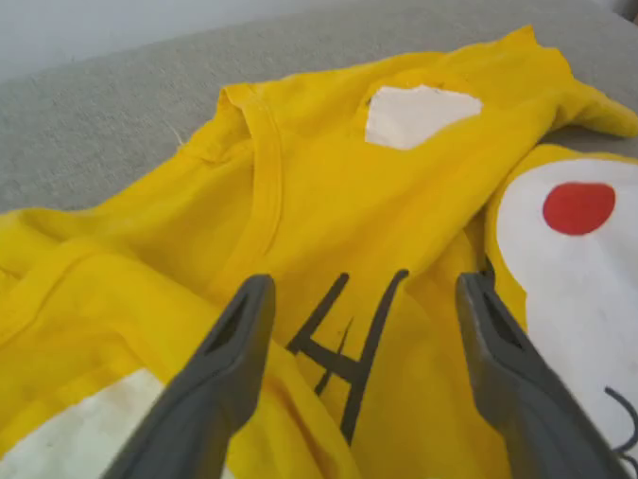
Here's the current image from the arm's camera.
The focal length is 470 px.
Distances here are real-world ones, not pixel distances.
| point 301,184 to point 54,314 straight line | 10.2cm |
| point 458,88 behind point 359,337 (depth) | 11.3cm |
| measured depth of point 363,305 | 15.6cm |
